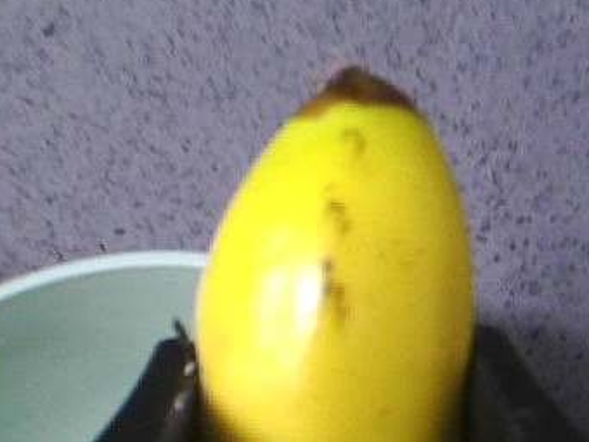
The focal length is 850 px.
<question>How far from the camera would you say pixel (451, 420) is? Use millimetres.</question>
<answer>I'd say 98 mm.</answer>
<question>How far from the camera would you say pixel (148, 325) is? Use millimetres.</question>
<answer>I'd say 203 mm.</answer>
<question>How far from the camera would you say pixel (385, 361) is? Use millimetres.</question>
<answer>I'd say 93 mm.</answer>
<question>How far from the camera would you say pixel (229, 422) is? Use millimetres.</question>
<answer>I'd say 93 mm.</answer>
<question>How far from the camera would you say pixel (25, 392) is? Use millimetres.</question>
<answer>I'd say 216 mm.</answer>
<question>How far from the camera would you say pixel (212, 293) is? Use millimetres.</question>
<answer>I'd say 103 mm.</answer>
